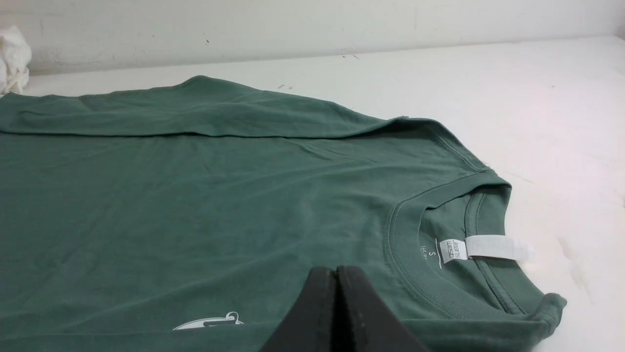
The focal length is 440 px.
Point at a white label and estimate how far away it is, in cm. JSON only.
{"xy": [452, 246], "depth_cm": 31.2}
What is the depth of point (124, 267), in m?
0.33
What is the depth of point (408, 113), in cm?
53.4
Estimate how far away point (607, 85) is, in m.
0.56
